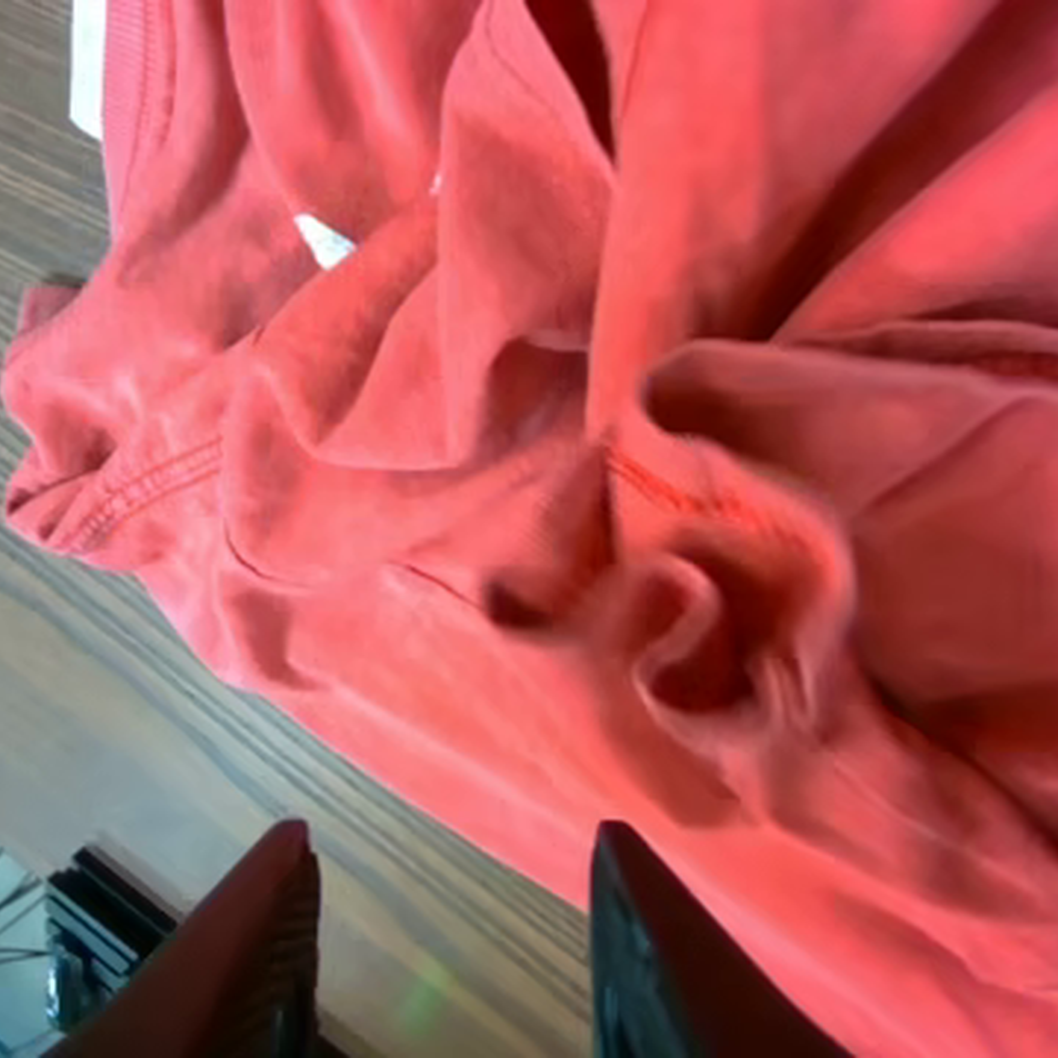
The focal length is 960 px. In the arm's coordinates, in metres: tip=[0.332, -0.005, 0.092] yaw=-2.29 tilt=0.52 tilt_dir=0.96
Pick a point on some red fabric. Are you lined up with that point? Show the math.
Red fabric: pixel (774, 504)
Spot straight below the gripper: (697, 536)
Offset right in the image ≈ 0.011 m
Offset up in the image ≈ 0.010 m
Image right, in the arm's axes = (cos(yaw), sin(yaw)) = (cos(-2.29), sin(-2.29)) = (-0.659, -0.752)
Image up, in the arm's axes = (-sin(yaw), cos(yaw)) = (0.752, -0.659)
Move = offset right · image right + offset up · image up = 0.011 · (-0.659, -0.752) + 0.010 · (0.752, -0.659) = (0.000, -0.015) m
Target = tip + move = (0.332, -0.005) + (0.000, -0.015) = (0.332, -0.020) m
Length of the move = √(0.000² + (-0.015)²) = 0.015 m
Lined up (within 0.02 m)? 0.015 < 0.02, so yes
